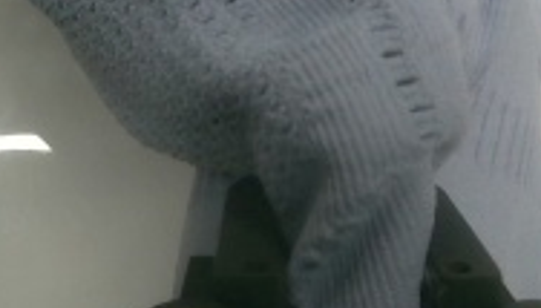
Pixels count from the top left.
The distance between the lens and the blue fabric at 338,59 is 3 inches.
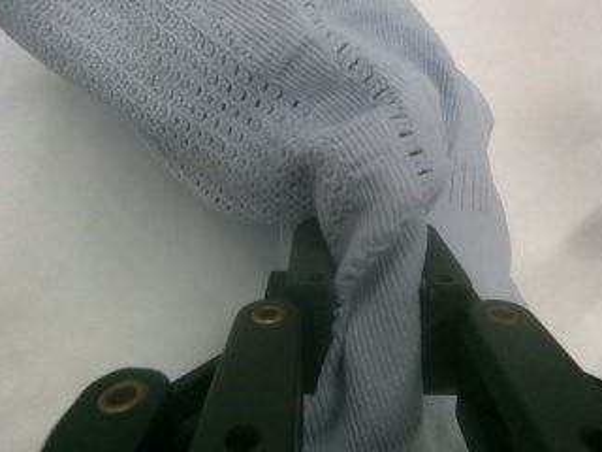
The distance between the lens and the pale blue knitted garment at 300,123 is 4 inches.
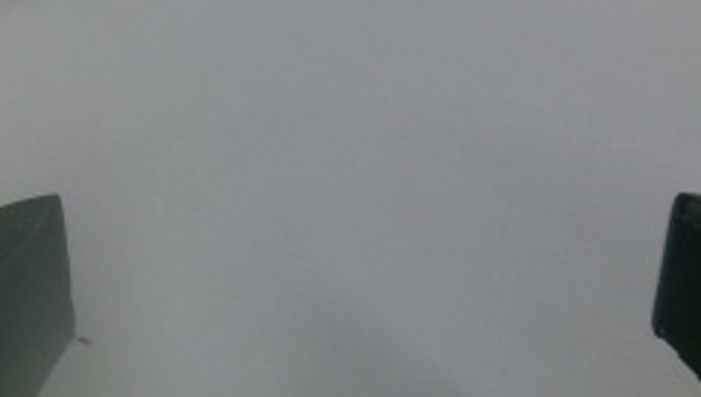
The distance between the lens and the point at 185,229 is 7 inches.
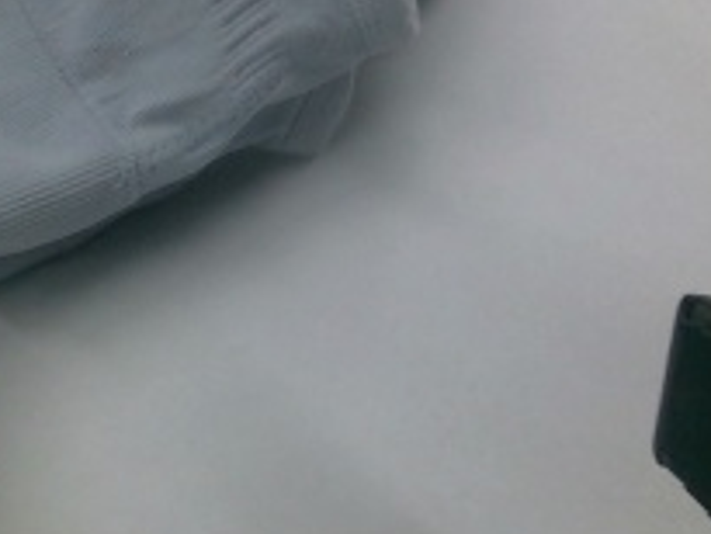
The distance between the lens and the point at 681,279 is 8 inches.
